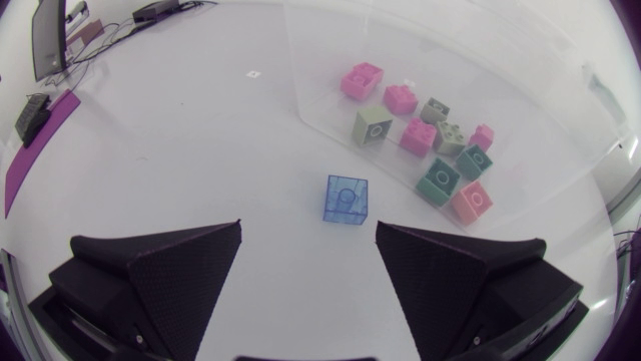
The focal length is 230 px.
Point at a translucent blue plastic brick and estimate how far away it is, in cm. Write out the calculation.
Location: (346, 199)
Edge pixels: (325, 197), (366, 202)
Span in the image = √((366 − 325)² + (202 − 197)²) = 41 px
Actual span ≈ 3.1 cm
Distance = focal length × actual span / span in the image = 230 × 3.1 / 41 = 17.4 cm
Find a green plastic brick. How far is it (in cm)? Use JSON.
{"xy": [437, 184], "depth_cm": 17.1}
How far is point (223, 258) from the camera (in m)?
0.083
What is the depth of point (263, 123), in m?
0.238
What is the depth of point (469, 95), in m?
0.099
